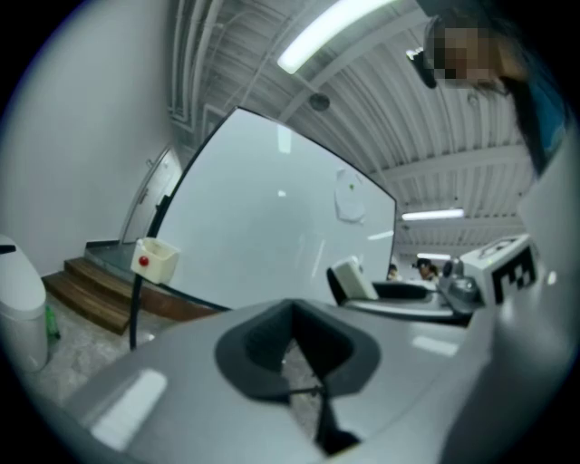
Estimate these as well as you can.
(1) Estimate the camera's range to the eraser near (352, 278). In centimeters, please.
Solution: 12.6 centimeters.
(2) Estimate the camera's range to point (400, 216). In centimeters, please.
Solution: 274.0 centimeters.
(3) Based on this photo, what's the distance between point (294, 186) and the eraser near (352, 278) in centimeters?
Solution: 55.6 centimeters.
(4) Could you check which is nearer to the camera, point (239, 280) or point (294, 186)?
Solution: Point (239, 280).
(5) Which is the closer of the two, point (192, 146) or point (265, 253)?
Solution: Point (265, 253).
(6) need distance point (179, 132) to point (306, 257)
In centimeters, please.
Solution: 325.9 centimeters.
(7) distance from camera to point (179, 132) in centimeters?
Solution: 184.9 centimeters.
